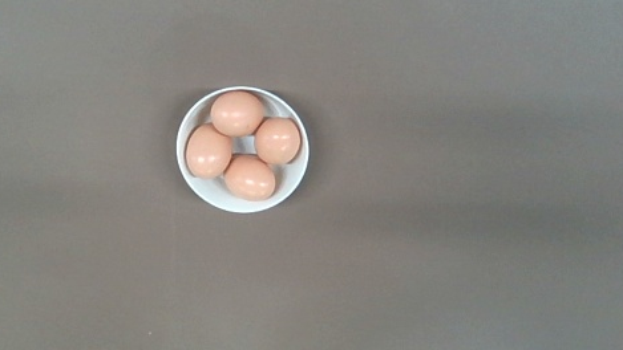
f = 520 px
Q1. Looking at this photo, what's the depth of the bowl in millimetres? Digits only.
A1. 487

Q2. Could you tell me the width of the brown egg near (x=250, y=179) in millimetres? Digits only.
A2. 45

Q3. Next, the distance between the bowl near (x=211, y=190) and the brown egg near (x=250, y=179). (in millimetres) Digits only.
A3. 43

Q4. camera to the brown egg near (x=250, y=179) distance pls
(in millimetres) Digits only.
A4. 466

